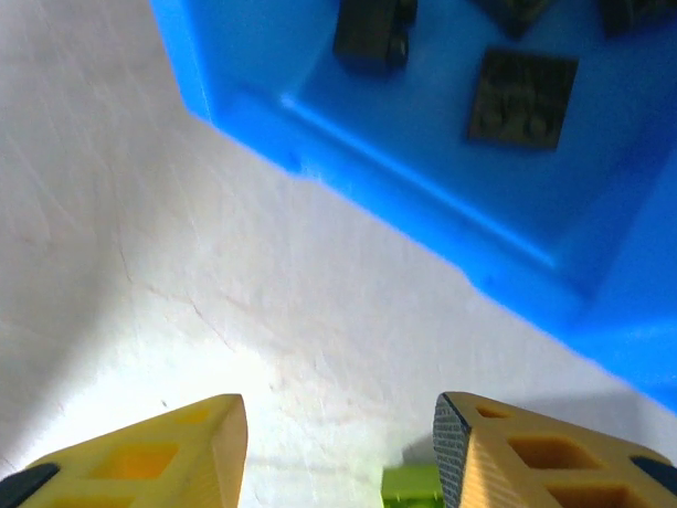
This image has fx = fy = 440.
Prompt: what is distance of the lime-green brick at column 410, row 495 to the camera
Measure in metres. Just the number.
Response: 0.187

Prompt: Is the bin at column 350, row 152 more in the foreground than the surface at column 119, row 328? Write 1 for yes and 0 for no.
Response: 1

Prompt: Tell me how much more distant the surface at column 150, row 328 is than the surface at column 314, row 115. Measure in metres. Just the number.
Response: 0.036

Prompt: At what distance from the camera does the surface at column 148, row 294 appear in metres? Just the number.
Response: 0.217

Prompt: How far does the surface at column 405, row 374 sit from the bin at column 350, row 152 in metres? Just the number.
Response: 0.112

